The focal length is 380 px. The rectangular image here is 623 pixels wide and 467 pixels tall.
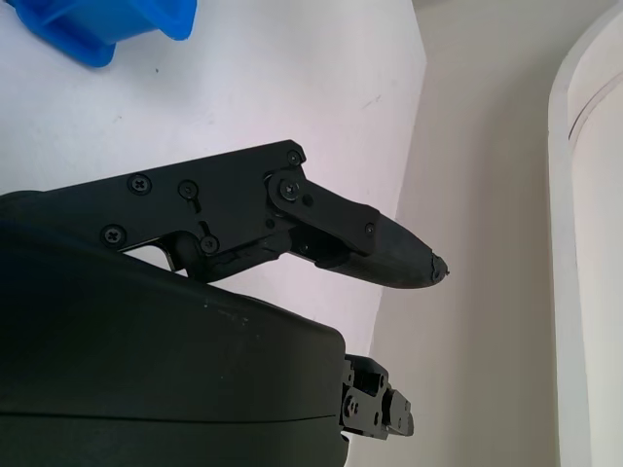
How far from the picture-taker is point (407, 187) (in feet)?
2.573

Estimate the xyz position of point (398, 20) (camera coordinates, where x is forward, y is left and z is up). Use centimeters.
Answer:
(66.6, -13.8, 37.5)

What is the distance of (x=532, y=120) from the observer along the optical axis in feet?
2.497

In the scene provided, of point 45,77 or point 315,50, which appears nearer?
point 45,77

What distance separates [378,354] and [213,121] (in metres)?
0.506

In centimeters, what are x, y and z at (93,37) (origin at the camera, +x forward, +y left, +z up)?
(19.4, 11.5, 10.1)

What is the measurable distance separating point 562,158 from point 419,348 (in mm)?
390

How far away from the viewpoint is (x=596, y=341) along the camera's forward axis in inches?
24.48

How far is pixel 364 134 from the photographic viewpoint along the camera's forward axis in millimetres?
545

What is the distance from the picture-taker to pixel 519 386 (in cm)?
57.9

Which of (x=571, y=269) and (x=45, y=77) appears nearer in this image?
(x=45, y=77)

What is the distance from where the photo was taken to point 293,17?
38.5 cm

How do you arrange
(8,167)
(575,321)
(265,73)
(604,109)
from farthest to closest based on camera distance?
(604,109), (575,321), (265,73), (8,167)

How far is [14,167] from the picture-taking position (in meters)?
0.178

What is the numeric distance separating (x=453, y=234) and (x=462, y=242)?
2.3 centimetres

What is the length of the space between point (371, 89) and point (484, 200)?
32.3 centimetres

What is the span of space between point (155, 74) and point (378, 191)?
0.403 m

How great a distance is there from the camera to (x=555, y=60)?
79.4 centimetres

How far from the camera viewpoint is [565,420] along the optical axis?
459mm

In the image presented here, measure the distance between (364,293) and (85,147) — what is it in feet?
1.461

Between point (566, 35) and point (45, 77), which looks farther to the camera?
point (566, 35)

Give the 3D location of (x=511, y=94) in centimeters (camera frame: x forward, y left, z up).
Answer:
(79.7, -40.3, 29.4)

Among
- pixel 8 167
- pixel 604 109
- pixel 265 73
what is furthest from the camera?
pixel 604 109
